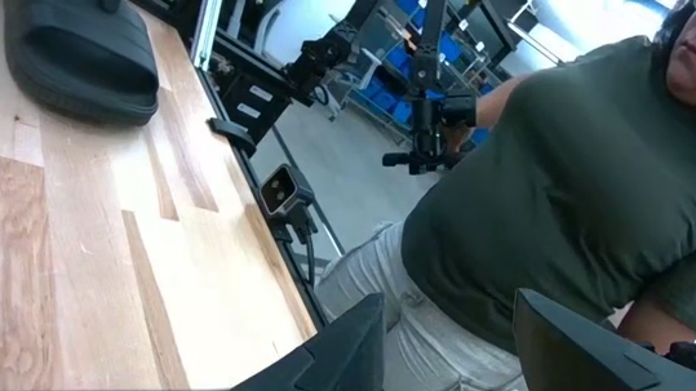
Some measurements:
side-to-side offset of the dark green shirt at (x=575, y=205) from fingertips
In inches, please. A rough figure will do. Answer in a sentence.
The off-center distance of the dark green shirt at (x=575, y=205) from the gripper centerline is 7 inches right.
Would a 6.6 inches advance of the TCP along its approach vector fall short of the dark green shirt at (x=575, y=205)? (yes/no)
yes
